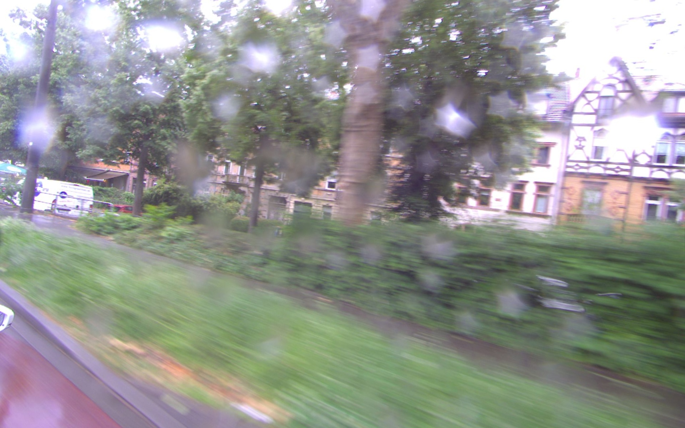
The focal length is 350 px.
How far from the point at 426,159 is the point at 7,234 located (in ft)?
48.2

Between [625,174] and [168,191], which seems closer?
[625,174]

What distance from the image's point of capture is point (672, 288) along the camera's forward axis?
14.1 ft

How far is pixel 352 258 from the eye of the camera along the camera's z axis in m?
6.13

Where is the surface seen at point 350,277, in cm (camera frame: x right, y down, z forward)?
(11, 91, 617)

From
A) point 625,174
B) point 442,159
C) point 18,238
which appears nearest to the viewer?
point 18,238

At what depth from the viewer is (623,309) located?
186 inches

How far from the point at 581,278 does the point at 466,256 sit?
1535 mm

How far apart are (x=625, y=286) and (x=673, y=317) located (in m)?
0.58

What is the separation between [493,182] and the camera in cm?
1783

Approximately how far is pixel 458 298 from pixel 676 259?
2708 millimetres

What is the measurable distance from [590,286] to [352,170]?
4058 mm

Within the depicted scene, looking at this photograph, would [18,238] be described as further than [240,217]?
No

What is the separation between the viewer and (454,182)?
61.7 feet

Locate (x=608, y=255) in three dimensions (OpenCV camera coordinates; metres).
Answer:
(3.51, 0.41, 4.68)

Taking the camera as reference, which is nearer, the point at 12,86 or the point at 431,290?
the point at 431,290

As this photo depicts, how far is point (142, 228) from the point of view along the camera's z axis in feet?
35.8

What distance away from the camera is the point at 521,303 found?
5.35m

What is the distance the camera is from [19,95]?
28.0 m

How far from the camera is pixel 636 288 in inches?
175

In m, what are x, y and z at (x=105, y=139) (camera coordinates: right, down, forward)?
(-15.74, -5.31, 23.21)

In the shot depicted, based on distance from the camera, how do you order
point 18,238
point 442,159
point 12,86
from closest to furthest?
1. point 18,238
2. point 442,159
3. point 12,86

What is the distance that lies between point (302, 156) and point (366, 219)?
15.0 meters
